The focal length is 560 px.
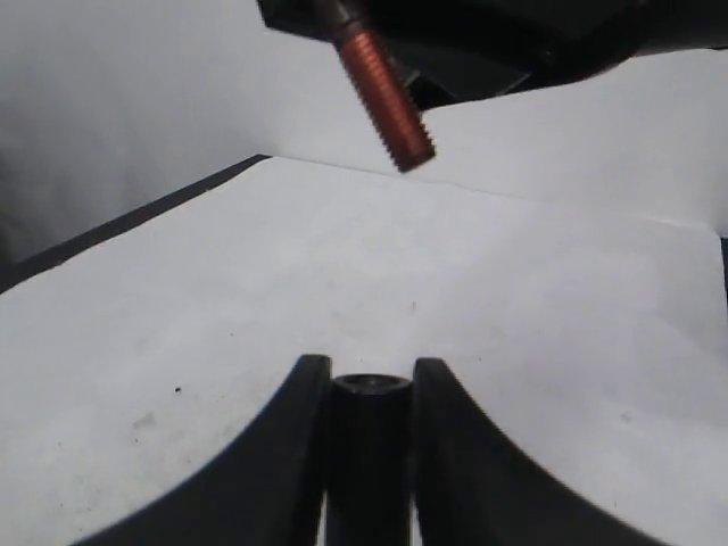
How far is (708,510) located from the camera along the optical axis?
31.4 centimetres

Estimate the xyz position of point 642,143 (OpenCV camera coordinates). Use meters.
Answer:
(0.300, -0.114, 0.614)

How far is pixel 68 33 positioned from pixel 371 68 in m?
1.052

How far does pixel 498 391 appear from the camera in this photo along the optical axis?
39.8 cm

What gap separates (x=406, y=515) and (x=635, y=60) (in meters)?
0.591

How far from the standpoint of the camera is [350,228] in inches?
24.90

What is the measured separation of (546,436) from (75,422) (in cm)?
30.5

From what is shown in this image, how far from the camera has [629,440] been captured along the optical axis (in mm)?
359

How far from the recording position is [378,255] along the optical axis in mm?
576

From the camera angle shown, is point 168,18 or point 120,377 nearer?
point 120,377

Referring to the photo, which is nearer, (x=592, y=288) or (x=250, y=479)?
(x=250, y=479)

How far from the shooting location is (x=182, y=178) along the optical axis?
100.6cm

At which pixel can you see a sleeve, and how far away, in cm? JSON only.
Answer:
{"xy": [371, 438], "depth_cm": 10.6}

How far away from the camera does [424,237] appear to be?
61.2 centimetres

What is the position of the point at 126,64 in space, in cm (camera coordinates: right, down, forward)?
(-39.6, -30.7, 94.2)

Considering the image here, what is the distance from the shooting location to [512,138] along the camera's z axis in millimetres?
679

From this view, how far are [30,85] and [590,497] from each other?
1.158 m

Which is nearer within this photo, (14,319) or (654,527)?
(654,527)
